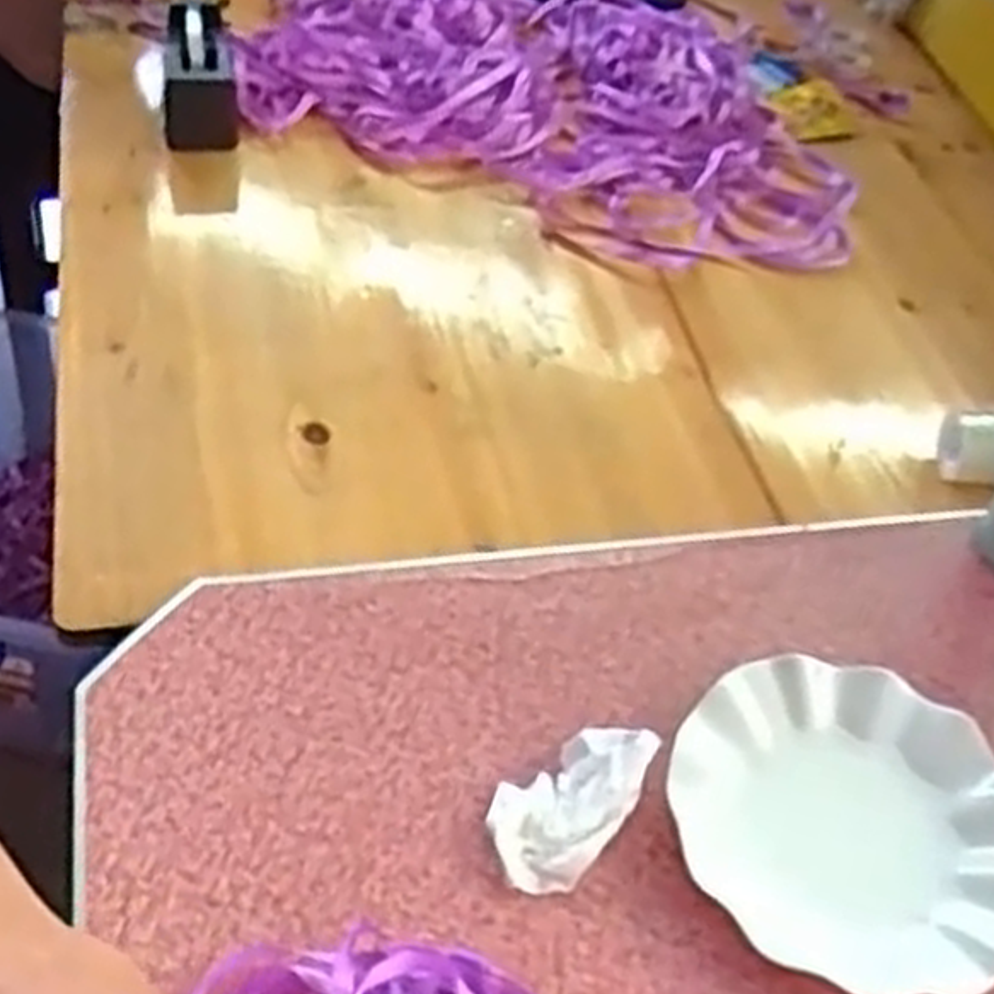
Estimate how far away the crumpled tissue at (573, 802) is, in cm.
69.0
